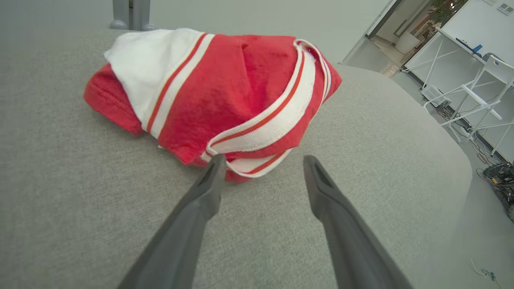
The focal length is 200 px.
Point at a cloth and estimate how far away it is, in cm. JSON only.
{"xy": [223, 93], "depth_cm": 14.0}
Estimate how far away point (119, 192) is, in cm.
14.1
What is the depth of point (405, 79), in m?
2.87
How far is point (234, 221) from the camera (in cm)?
15.8
